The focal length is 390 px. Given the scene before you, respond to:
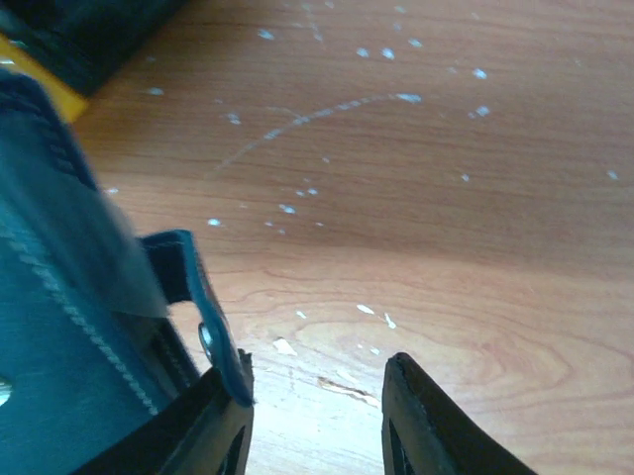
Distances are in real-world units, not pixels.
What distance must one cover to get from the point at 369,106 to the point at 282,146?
0.158ft

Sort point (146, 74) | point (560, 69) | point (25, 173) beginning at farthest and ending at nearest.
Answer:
point (146, 74) → point (560, 69) → point (25, 173)

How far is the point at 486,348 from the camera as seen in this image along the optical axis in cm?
18.3

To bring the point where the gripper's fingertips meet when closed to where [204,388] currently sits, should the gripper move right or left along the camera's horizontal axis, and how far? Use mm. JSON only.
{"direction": "left", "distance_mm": 22}

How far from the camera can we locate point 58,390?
0.248ft

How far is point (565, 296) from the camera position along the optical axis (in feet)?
0.58

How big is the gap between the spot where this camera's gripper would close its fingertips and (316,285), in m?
0.10

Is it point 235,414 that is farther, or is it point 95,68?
point 95,68

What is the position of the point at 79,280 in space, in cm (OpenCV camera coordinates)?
(-4.2, 0.8, 6.8)

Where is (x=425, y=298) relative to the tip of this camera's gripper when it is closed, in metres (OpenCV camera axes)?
(0.051, -0.002, 0.092)

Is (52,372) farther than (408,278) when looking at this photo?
No

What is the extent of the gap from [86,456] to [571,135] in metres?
0.21

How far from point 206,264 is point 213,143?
0.211 feet

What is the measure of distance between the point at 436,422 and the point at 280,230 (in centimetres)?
14.8

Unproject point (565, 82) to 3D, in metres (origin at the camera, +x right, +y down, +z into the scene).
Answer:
(0.115, -0.071, 0.177)

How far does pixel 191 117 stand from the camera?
0.21 m

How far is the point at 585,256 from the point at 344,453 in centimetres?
15.0

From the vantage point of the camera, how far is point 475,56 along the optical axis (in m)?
0.18

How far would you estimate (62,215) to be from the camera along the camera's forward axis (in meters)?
0.07

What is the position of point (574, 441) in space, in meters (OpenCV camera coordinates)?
(0.118, 0.095, 0.176)

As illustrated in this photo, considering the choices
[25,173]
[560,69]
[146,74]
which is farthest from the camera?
[146,74]

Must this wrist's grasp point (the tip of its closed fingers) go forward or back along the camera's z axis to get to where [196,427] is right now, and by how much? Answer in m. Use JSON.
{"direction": "back", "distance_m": 0.038}

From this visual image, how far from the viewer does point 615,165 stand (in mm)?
174

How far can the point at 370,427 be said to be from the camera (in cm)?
19.2

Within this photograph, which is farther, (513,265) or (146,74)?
(146,74)

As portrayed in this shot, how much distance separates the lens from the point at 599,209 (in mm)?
175
